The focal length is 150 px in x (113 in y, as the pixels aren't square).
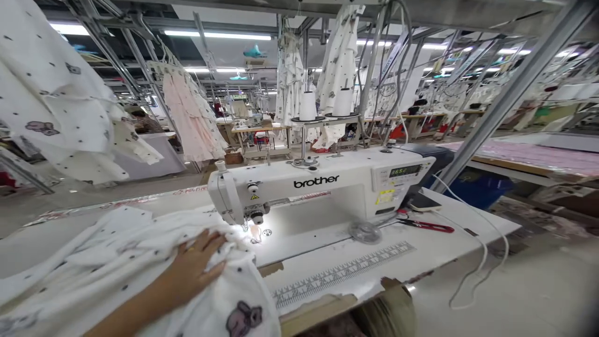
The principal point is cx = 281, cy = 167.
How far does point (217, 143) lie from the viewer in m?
1.91

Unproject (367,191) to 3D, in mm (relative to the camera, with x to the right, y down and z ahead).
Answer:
(188, 69, 320)

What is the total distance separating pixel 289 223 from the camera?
381 millimetres

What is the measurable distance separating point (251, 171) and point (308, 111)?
1.172 ft

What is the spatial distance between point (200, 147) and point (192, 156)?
194mm

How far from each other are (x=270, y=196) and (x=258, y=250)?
0.583 ft

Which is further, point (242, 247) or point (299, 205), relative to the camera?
point (299, 205)

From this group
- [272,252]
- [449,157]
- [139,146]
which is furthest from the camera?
[139,146]

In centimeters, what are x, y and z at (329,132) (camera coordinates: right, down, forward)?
(33.6, -32.2, 101.7)

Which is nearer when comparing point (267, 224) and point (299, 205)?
point (267, 224)

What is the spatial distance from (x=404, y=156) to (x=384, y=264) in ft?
0.94

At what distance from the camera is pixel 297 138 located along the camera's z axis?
3007 mm

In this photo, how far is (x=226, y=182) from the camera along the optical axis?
0.651 feet

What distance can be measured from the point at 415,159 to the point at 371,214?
0.20 metres

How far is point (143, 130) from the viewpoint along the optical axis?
3.82m

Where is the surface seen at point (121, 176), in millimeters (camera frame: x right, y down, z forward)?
(-600, 43, 544)

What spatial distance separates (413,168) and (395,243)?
8.58 inches

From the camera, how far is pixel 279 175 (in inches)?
9.92

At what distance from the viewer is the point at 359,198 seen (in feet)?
1.11

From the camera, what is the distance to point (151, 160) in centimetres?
65.4

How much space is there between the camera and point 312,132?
2.75 meters

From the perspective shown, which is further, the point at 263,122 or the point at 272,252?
the point at 263,122

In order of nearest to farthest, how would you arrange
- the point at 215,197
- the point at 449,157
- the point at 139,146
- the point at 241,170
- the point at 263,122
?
the point at 215,197 → the point at 241,170 → the point at 449,157 → the point at 139,146 → the point at 263,122
